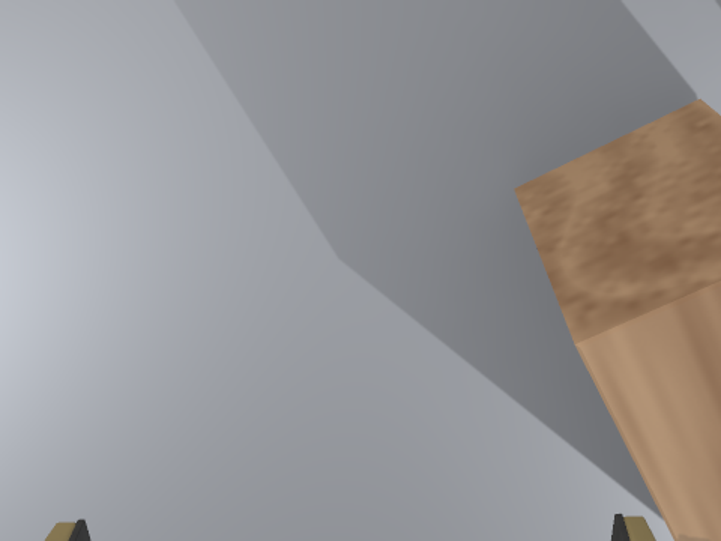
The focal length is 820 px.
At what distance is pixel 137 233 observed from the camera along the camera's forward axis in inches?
6.60

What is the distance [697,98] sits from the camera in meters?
0.153

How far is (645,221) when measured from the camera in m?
0.128

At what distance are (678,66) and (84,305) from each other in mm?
128

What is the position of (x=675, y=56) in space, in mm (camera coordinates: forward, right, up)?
(149, 58, 40)

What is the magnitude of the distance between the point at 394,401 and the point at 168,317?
53mm

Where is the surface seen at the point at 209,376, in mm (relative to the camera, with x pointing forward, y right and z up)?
(184, -33, -23)

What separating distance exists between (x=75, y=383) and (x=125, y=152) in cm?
5.7

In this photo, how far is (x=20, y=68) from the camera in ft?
0.500

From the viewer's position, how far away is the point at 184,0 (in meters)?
0.146

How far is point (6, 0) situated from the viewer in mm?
147

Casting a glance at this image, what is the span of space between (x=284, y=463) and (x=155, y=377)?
0.121ft

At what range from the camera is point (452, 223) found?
0.166m

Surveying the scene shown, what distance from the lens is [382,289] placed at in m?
0.173

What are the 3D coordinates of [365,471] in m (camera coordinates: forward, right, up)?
(0.197, 0.001, -0.048)

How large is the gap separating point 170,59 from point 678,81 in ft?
0.308

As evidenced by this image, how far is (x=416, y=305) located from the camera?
175 millimetres

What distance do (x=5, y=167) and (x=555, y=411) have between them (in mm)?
127
